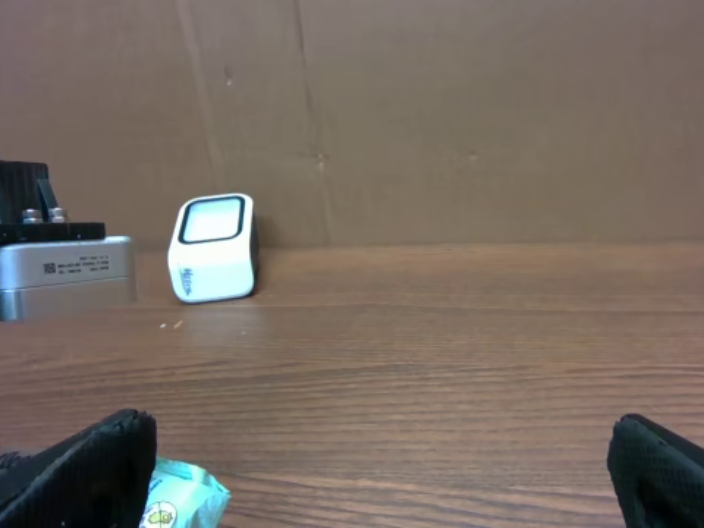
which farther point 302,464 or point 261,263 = point 261,263
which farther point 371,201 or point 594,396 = point 371,201
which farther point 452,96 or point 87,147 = point 87,147
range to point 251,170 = 635 mm
